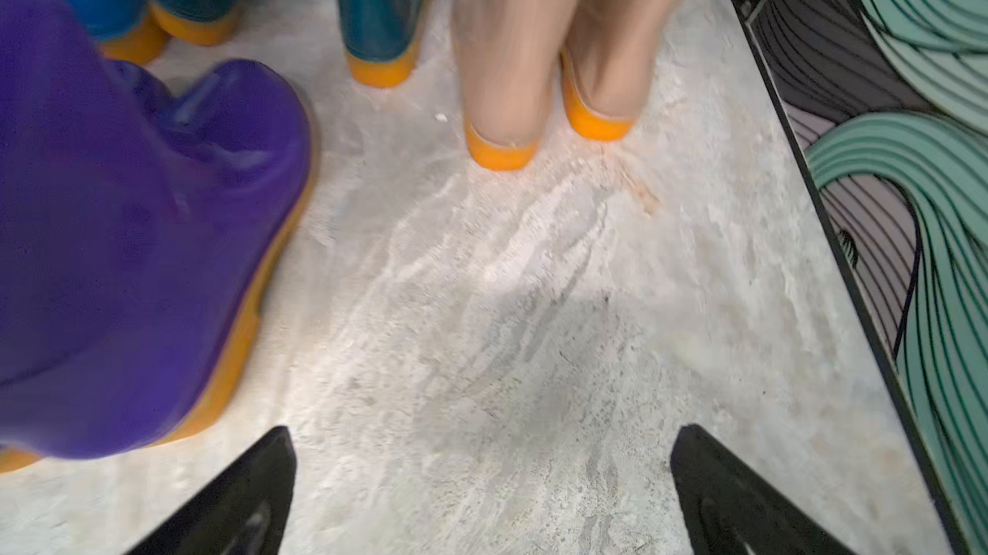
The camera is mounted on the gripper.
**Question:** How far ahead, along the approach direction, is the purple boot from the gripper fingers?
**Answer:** Estimated 0.064 m.

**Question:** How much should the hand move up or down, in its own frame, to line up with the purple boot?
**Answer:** I'd say 0.035 m up.

